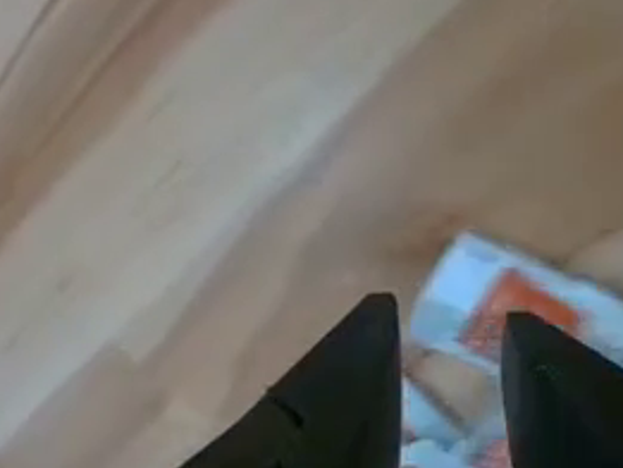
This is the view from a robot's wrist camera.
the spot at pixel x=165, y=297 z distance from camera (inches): 6.5
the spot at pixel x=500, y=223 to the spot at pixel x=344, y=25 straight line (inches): 1.6
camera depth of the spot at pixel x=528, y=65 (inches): 4.3
